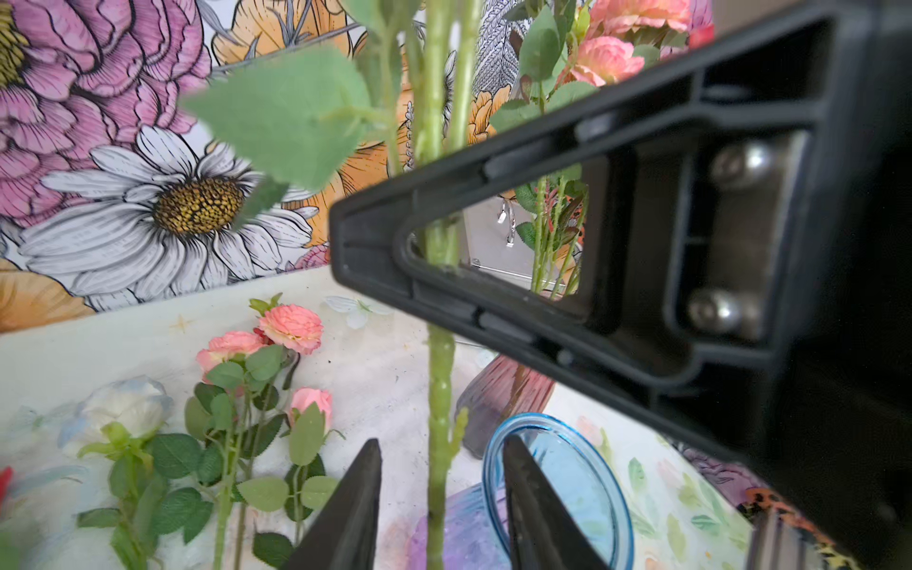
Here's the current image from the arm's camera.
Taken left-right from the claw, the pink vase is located 8 centimeters right.
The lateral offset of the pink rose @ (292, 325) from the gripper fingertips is 19 centimeters left.
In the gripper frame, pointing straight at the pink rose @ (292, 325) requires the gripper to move down.
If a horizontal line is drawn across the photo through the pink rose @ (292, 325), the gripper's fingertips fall below it.
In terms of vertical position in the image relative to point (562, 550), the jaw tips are further up.
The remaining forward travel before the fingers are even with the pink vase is 22 centimeters.
